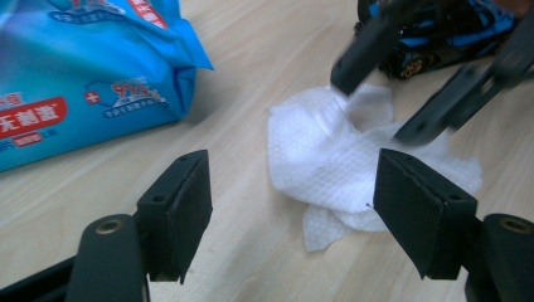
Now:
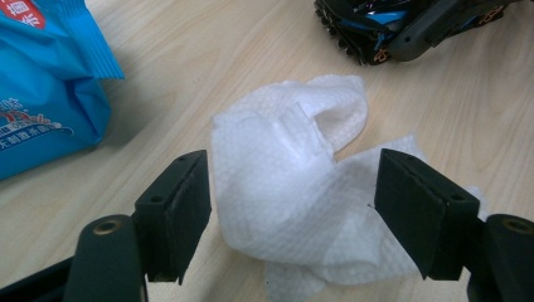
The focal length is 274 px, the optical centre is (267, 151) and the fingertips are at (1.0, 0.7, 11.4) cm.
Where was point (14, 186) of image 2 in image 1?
[119, 145]
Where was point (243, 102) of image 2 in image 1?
[294, 99]
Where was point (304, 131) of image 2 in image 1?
[339, 120]
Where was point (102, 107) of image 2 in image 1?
[192, 91]
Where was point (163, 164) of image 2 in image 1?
[228, 140]
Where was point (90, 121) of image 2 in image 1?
[181, 100]
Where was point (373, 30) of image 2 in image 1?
[402, 50]
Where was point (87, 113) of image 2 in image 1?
[181, 94]
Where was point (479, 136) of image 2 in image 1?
[487, 143]
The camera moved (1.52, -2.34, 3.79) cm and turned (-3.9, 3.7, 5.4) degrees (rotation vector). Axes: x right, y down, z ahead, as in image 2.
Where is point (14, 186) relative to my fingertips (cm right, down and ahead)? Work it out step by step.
In image 1: (119, 145)
Lens distortion: small
Without the rotation = (119, 145) rotated by (3.9, -3.7, -5.4) degrees = (94, 141)
Disparity in x = 94 - 14 = 80 px
Pixels from centre = 94 - 267 = -173 px
Depth = (focal length * move right - pixels from centre * move ahead) / disparity = (274 * 1.52 - (-173) * 3.79) / 80 = (416.48 - (-655.67)) / 80 = 1072.15 / 80 = 13.4 cm
Right of the camera ~ -12.5 cm
Down from the camera ~ 1.8 cm
Offset = (right, down, depth) - fingertips = (-12.5, 1.8, 13.4) - (1.0, 0.7, 11.4) = (-13.5, 1.1, 2.0) cm
Would closing now pinch that exact spot? no
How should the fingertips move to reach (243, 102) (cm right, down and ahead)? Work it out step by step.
In image 1: (294, 99)
Lens distortion: small
Without the rotation = (294, 99) rotated by (3.9, -3.7, -5.4) degrees = (271, 78)
Disparity in x = 271 - 243 = 28 px
Pixels from centre = 271 - 267 = 4 px
Depth = (focal length * move right - pixels from centre * move ahead) / disparity = (274 * 1.52 - 4 * 3.79) / 28 = (416.48 - 15.16) / 28 = 401.32 / 28 = 14.3 cm
Right of the camera = (x - centre x) * depth / focal length = (243 - 267) * 14.3 / 274 = -1.3 cm
Down from the camera = (y - centre y) * depth / focal length = (102 - 151) * 14.3 / 274 = -2.6 cm
Offset = (right, down, depth) - fingertips = (-1.3, -2.6, 14.3) - (1.0, 0.7, 11.4) = (-2.3, -3.3, 2.9) cm
Would closing now pinch that exact spot? no
